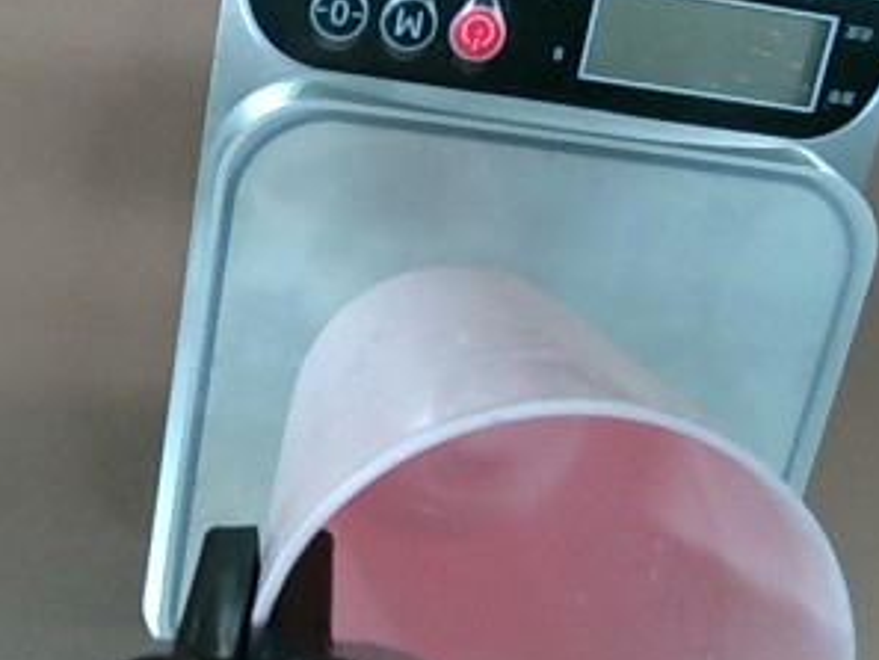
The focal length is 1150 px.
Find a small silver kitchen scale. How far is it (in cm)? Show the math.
Pixel: (587, 78)
Opposite edges: (195, 218), (858, 306)
Apparent size = √((858 - 195)² + (306 - 218)²) = 669 px
Actual size ≈ 14.8 cm
Depth = focal length · actual size / apparent size = 1150 · 14.8 / 669 = 25.4 cm
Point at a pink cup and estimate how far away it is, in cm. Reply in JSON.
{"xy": [537, 516], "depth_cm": 21.6}
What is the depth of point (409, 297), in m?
0.220
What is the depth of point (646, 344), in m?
0.252
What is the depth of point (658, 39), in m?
0.245
